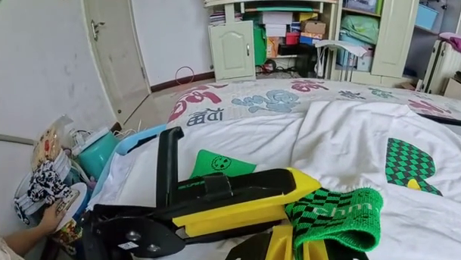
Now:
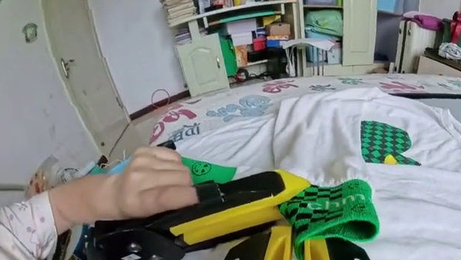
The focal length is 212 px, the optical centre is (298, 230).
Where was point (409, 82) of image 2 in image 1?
[436, 104]
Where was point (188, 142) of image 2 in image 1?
[209, 127]
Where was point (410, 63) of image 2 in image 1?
[439, 84]
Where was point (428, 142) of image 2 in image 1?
[451, 171]
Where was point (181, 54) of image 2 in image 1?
[212, 35]
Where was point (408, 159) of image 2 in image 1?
[430, 186]
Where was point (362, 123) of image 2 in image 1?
[390, 140]
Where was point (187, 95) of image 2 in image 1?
[212, 76]
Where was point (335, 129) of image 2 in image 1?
[362, 141]
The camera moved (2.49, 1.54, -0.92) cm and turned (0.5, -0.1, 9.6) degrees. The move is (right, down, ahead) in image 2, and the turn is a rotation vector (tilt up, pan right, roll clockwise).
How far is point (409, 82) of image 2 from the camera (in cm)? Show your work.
Same point in image 1: (436, 104)
Lens distortion: too large to triangulate
Depth: about 83.2 cm
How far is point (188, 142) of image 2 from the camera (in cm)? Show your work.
Same point in image 1: (209, 127)
Lens distortion: too large to triangulate
Depth: about 49.6 cm
